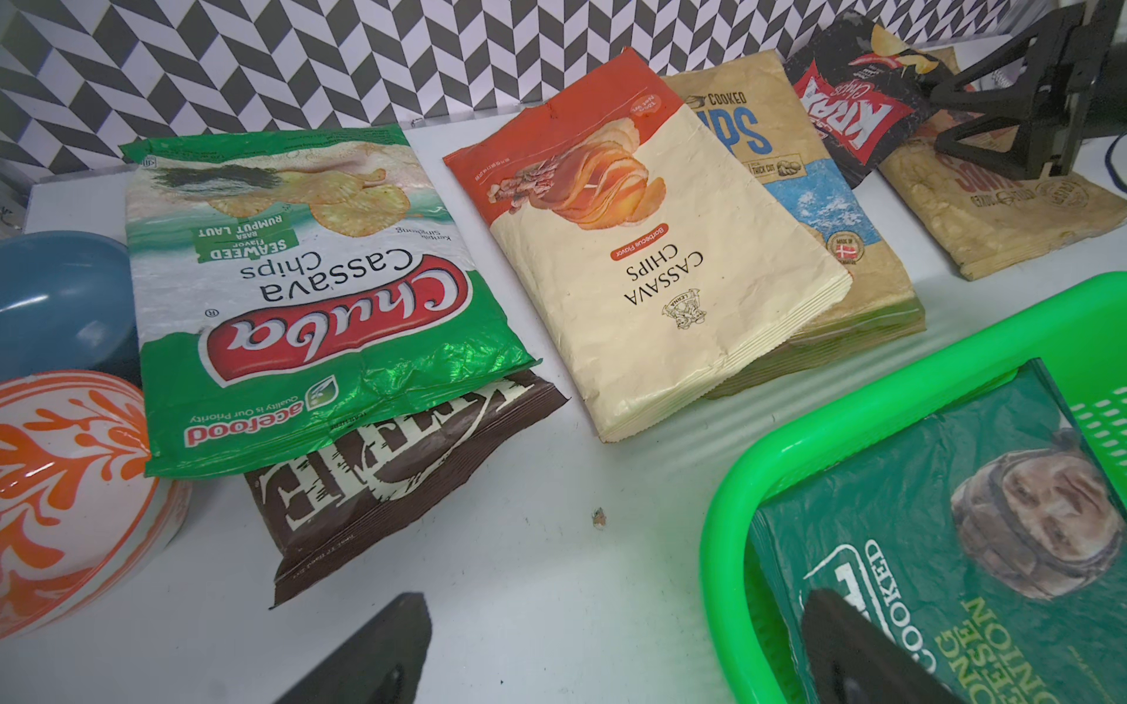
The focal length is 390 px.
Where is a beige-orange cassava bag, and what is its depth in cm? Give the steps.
Pixel: (667, 265)
Edge pixels: (533, 300), (748, 173)
Apparent span = sqrt((748 - 533)^2 + (300 - 173)^2) = 250 px
Physical span ≈ 19.2 cm
Distance from the camera = focal length * physical span / apparent span = 390 * 19.2 / 250 = 30.0 cm
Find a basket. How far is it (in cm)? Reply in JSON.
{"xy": [1050, 333], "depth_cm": 20.4}
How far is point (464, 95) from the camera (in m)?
0.397
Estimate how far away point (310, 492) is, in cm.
20.8
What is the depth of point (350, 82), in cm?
35.8
